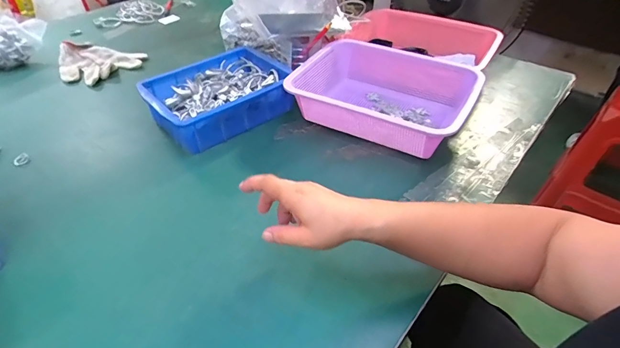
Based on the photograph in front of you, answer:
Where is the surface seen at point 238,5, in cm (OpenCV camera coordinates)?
(-14.7, -34.4, 76.6)

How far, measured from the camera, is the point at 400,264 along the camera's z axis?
46.5 centimetres

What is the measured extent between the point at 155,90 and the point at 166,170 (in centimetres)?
16.9

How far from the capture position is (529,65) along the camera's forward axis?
0.87 m

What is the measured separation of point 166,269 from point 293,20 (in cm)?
52.5

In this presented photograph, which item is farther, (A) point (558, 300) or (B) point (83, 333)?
(B) point (83, 333)

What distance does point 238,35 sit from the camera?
2.625 feet

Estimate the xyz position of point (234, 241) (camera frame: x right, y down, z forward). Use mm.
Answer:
(-97, 87, 484)

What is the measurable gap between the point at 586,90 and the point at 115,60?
8.426 feet

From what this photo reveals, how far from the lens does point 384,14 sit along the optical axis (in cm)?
86.7

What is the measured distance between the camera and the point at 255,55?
2.477 feet

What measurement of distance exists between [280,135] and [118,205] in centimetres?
28.2

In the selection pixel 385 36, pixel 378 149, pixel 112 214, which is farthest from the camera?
pixel 385 36

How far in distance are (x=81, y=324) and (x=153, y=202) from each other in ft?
0.62

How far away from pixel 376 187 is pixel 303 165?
0.414 feet

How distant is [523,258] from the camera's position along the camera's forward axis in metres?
0.37

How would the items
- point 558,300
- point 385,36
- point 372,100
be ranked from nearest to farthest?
point 558,300, point 372,100, point 385,36

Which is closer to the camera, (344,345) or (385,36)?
(344,345)

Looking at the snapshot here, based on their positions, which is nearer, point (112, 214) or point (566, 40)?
point (112, 214)

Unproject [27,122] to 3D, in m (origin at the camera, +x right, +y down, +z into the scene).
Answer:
(-0.533, -0.098, 0.709)

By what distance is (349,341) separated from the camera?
399mm

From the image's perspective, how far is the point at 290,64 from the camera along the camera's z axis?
2.433 feet

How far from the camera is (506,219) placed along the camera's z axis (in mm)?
381
